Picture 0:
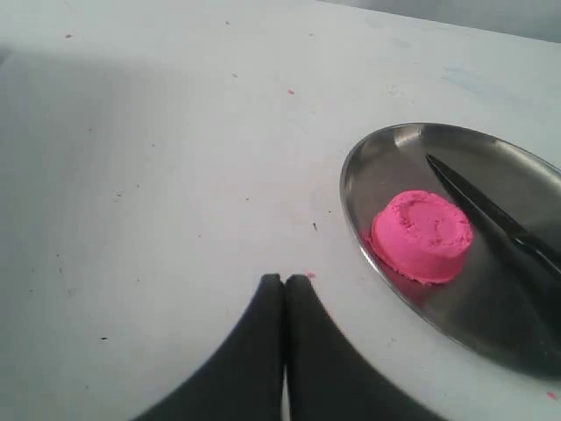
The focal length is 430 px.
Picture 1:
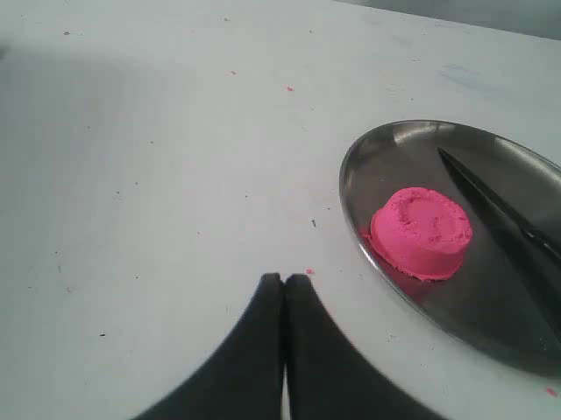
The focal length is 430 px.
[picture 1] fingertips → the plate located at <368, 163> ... 11.4 inches
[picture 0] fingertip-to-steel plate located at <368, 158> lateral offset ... right by 3.2 inches
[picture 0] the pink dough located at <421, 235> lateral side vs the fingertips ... right
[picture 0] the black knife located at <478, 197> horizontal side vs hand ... right
